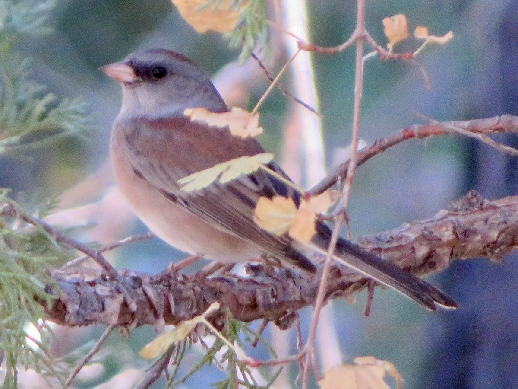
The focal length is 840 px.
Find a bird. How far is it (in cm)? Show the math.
Position in the image: (217, 204)
Edges: (103, 69), (455, 305)
Apparent size = √((455 - 103)² + (305 - 69)²) = 424 px
Actual size ≈ 14.0 cm
Depth = focal length × actual size / apparent size = 840 × 14.0 / 424 = 27.7 cm
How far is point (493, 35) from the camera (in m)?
0.325
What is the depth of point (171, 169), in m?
0.278
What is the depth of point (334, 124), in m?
0.346
